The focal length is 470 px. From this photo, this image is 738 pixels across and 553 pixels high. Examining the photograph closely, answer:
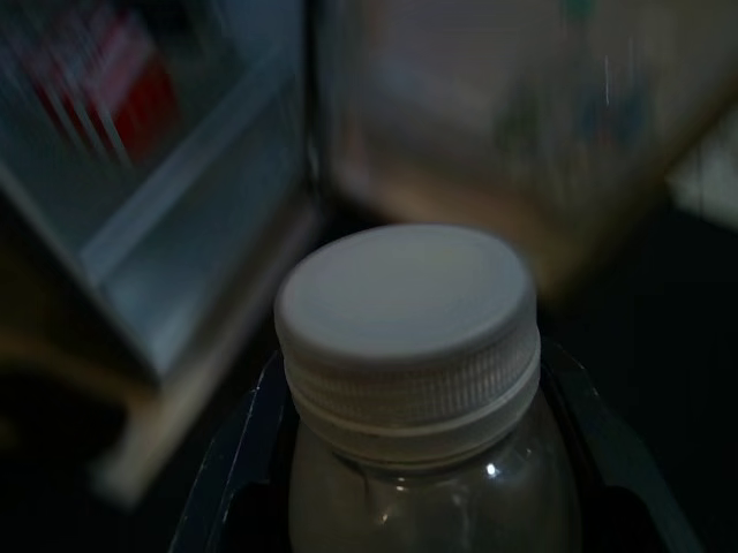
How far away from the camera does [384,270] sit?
7.2 centimetres

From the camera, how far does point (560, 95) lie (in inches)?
16.44

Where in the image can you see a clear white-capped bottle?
(411, 334)

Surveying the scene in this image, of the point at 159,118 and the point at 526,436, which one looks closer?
the point at 526,436

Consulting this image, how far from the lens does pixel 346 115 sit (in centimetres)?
54.8

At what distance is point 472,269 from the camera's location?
0.07m

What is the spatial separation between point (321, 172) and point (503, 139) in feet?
0.86

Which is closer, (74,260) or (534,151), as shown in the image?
(74,260)

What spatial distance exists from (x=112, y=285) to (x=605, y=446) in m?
0.42

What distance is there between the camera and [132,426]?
0.53m

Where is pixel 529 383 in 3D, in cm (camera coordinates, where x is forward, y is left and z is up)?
(6.7, -2.3, -1.7)

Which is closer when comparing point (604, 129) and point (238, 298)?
point (604, 129)

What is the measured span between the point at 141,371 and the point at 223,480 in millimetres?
514

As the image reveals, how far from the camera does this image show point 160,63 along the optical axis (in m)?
0.45

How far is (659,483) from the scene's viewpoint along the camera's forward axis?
0.204 ft

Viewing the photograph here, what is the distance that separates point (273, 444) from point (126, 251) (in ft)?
1.32

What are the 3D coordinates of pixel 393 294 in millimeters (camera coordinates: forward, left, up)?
(66, -3, -4)

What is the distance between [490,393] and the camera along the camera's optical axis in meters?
0.06
